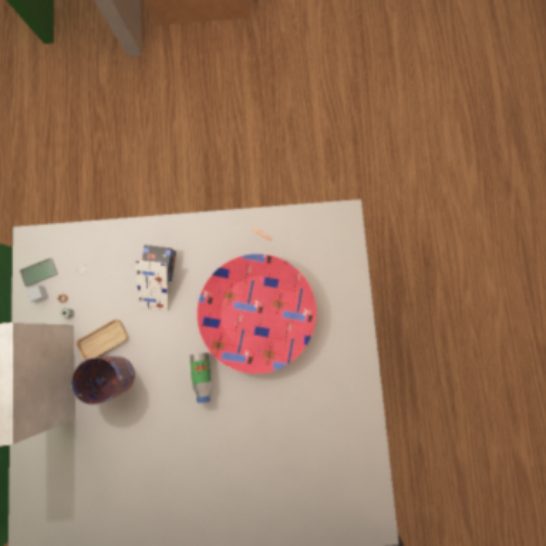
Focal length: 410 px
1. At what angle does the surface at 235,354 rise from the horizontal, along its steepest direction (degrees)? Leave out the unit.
32
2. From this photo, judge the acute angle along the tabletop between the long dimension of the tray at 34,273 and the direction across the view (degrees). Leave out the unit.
23
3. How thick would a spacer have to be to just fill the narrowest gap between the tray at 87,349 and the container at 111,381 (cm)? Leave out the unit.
1.3
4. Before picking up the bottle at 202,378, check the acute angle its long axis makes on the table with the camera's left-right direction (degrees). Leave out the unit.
83
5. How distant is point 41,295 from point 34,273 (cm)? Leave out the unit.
6.9
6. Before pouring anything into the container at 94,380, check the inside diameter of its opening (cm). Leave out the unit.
9.5
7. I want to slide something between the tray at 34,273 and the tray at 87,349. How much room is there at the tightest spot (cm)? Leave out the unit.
16.8
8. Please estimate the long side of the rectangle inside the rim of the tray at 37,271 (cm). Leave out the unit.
7.2
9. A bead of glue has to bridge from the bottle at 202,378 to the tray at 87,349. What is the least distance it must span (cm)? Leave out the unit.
15.7
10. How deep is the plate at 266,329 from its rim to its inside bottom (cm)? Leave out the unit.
3.2
